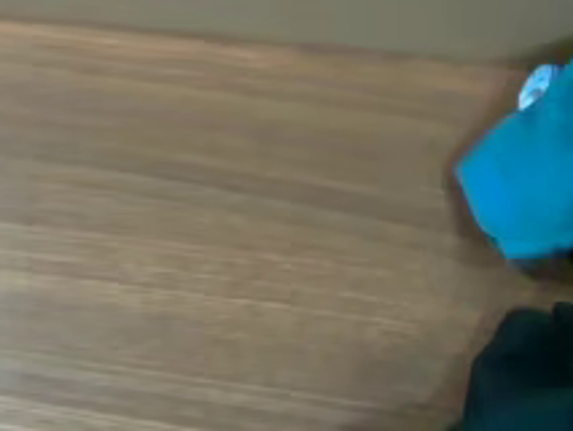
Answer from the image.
- point x=291, y=176 distance from lens: 0.476 m.
- true distance point x=329, y=101 to point x=291, y=176: 0.057 m.
- lens-to-point x=79, y=136 distance: 0.477 m.
- point x=57, y=168 ↔ point x=531, y=268 distance: 0.253 m.
- camera range to point x=329, y=101: 0.504 m.
- farther object (point x=100, y=114 | point x=17, y=303): Point x=100, y=114.
- 3D distance between point x=100, y=114 and point x=17, y=303: 0.122 m.
